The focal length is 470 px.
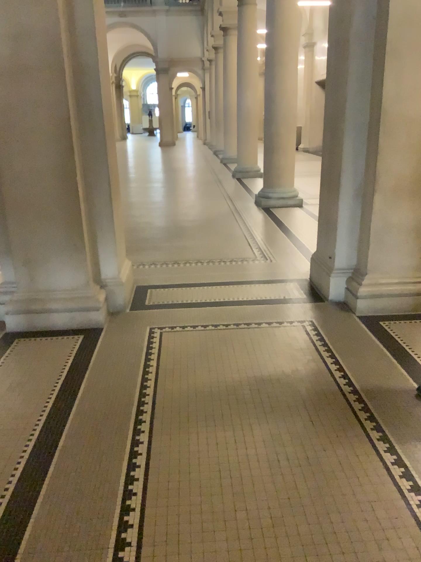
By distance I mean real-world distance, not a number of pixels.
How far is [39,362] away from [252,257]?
2.64m

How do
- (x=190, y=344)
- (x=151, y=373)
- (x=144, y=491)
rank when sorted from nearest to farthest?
(x=144, y=491)
(x=151, y=373)
(x=190, y=344)

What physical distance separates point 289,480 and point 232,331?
1.48 m

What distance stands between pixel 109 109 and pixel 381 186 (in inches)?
85.0

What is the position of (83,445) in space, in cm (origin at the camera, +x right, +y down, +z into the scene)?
(-59, 80, 219)

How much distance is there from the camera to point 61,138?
3.21 meters

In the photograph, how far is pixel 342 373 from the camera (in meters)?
2.73

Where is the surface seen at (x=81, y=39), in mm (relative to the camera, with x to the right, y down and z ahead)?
(-885, -1620, 3221)

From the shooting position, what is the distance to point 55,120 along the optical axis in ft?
10.4

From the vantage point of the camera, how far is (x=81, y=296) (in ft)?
11.4

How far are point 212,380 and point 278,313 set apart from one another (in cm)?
106

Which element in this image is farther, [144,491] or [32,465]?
[32,465]

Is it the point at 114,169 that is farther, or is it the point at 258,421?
the point at 114,169

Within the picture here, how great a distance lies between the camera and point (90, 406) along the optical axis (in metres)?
2.50

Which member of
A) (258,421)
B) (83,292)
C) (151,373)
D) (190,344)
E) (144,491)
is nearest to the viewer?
(144,491)

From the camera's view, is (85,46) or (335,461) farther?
(85,46)

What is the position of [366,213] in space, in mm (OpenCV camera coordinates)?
(1187, -468, 3543)

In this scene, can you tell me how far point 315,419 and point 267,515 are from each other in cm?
67

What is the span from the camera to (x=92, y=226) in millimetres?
3521

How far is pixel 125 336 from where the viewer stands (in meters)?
3.33

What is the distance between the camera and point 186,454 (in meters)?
2.13

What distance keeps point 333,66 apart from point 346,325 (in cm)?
199

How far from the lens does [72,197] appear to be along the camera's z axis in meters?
3.34
